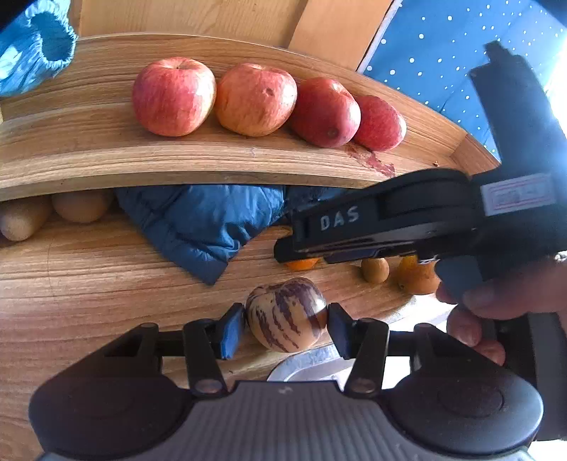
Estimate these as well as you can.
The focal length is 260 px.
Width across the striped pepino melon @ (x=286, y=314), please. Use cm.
4.4 centimetres
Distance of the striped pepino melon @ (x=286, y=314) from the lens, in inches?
5.0 inches or so.
